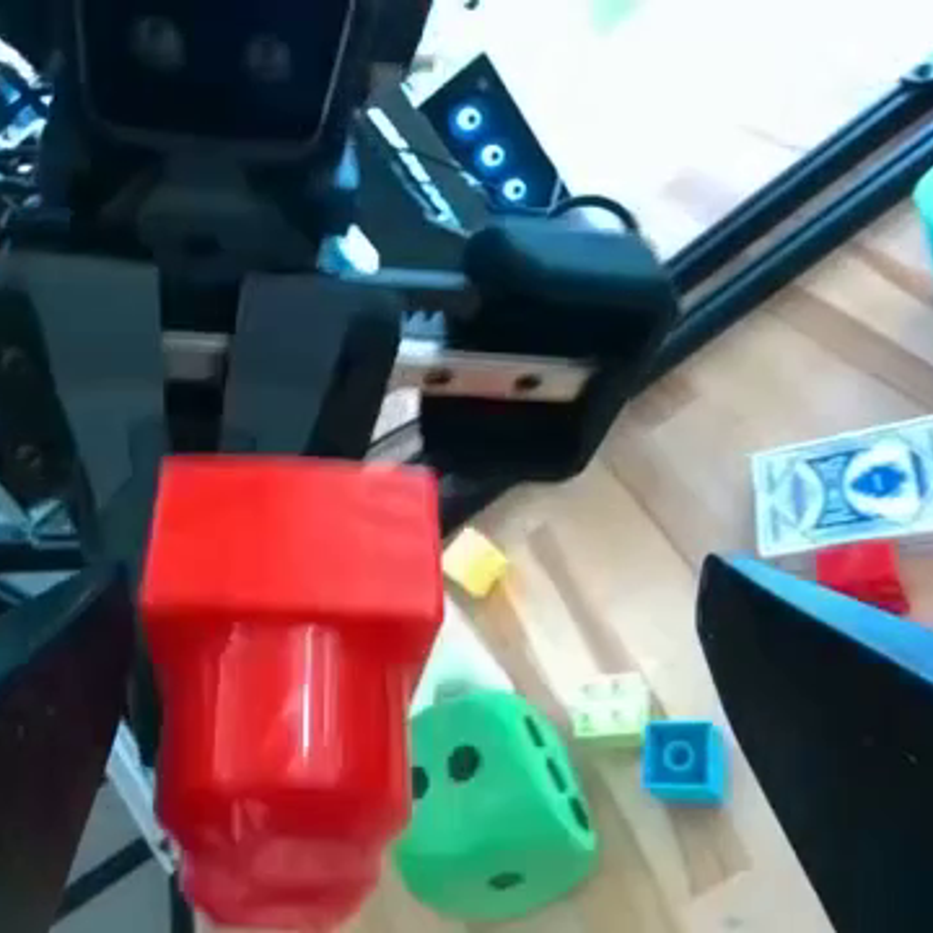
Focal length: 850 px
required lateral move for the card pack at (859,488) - Right
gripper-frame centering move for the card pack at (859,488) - Right: 23.3 cm and down: 10.1 cm
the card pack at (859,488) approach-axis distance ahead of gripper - 28.7 cm
